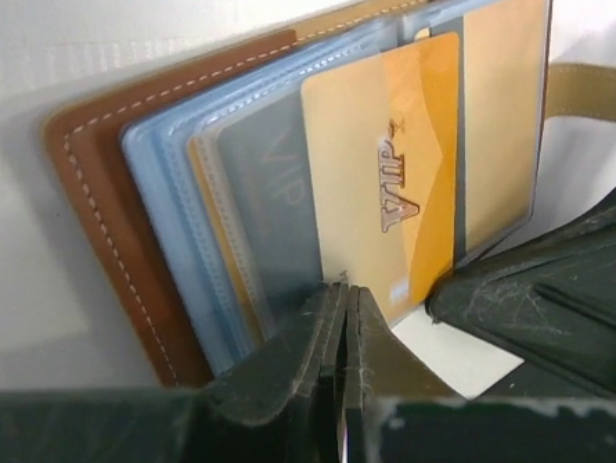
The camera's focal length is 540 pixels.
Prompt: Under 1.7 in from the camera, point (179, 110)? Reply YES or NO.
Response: NO

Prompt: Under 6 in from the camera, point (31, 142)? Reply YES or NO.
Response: YES

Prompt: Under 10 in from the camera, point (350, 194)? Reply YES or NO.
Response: YES

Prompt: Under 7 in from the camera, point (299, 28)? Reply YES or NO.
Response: YES

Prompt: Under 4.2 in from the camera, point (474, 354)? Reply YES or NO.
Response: NO

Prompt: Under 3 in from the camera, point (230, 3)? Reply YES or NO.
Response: NO

